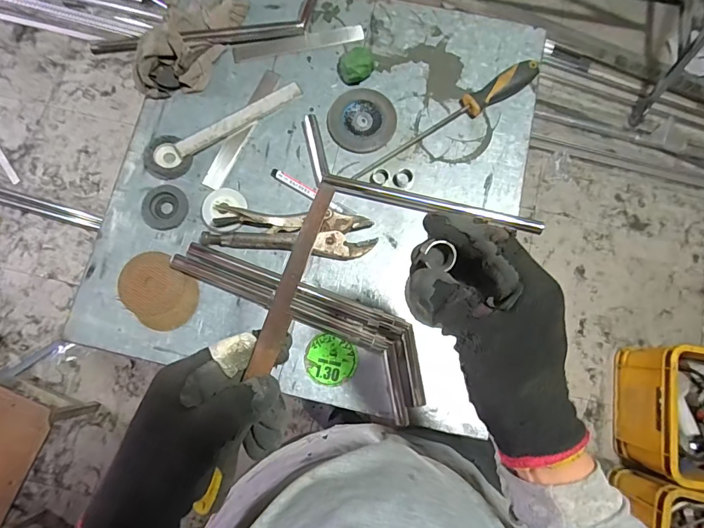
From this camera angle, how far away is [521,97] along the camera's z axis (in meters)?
0.608

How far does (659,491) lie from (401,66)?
1.286 meters

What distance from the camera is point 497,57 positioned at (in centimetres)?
62.6

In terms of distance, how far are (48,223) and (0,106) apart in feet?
1.745

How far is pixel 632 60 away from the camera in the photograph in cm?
175.5

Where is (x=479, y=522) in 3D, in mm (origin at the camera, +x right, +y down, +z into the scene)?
(98, 200, 324)

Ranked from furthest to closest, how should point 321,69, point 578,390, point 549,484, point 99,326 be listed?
point 578,390, point 321,69, point 99,326, point 549,484

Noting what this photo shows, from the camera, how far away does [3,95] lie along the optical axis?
1.641 meters

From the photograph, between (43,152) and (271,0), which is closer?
(271,0)

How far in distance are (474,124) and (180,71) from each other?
1.380 ft

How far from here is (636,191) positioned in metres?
1.560

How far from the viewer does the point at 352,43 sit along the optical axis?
629mm

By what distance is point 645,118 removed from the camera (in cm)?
158.1

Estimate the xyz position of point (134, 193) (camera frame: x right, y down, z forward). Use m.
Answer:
(-0.299, -0.097, 0.577)

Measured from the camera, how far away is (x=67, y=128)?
1.562 m

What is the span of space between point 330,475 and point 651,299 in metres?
1.545

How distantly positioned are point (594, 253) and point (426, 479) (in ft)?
4.689

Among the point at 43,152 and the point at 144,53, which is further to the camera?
the point at 43,152

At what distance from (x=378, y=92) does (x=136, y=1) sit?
1.633m

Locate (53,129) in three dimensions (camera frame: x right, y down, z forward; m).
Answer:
(-1.114, -0.502, 1.567)

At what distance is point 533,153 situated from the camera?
157.4cm

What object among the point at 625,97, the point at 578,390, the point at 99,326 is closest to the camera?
the point at 99,326

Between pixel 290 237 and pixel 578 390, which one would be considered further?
pixel 578 390
